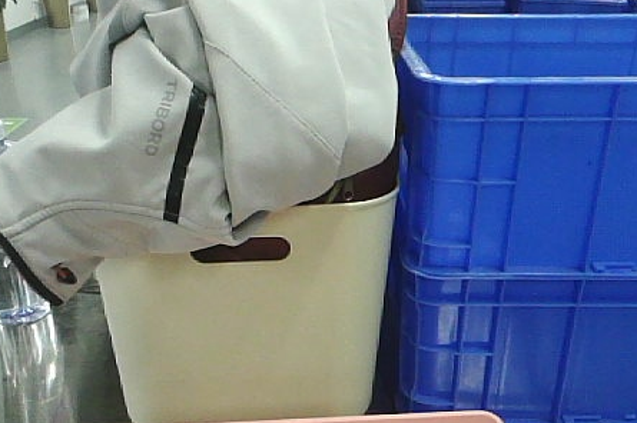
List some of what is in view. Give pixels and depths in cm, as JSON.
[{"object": "grey jacket", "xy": [225, 80], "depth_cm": 41.1}, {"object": "cream plastic basket", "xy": [302, 333], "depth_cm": 58.6}]
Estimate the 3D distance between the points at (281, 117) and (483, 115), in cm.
17.1
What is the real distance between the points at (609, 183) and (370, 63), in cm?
21.6
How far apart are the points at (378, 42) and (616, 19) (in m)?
0.425
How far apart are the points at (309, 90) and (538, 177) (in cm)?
21.1
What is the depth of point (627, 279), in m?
0.582
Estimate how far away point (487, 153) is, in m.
0.534
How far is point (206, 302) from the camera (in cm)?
56.5
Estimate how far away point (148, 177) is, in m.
0.426
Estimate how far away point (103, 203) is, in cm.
43.2
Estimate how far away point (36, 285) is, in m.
0.459
